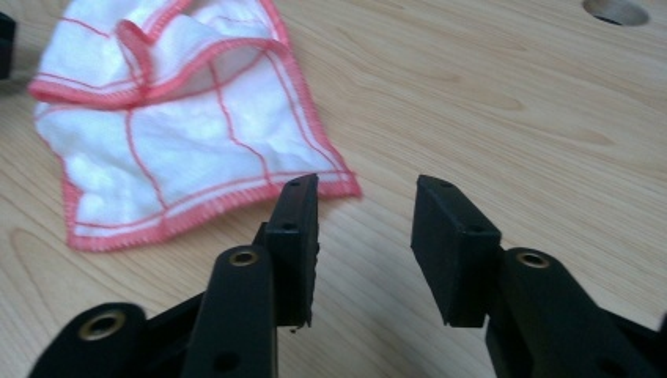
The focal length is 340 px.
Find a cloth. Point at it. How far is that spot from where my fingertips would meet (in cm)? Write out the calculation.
Where the fingertips would meet: at (360, 208), depth ≈ 11.2 cm
Cloth: at (176, 122), depth ≈ 16.4 cm
Forward = object depth − fingertip depth = 16.4 − 11.2 = 5.2 cm
Right of the fingertips ≈ -8.4 cm
Down from the fingertips ≈ -3.9 cm
Straight-line distance = √(forward² + right² + down²) = √(5.2² + (-8.4)² + (-3.9)²) = 10.6 cm
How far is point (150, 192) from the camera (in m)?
0.146
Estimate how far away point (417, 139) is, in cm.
19.1
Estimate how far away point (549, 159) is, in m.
0.184
